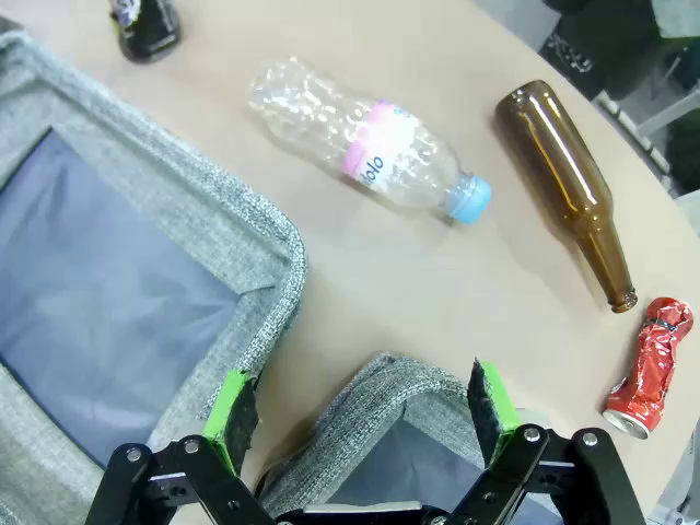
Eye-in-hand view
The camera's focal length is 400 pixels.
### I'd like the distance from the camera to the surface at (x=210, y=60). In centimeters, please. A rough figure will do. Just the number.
27

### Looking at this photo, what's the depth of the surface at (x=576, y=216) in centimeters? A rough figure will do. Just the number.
26

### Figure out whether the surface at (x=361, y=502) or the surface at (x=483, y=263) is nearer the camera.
surface at (x=361, y=502)

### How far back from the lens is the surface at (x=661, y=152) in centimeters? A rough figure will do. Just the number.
140

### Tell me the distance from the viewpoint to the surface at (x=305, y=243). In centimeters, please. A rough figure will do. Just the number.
27

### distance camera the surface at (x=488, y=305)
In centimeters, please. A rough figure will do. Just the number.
28

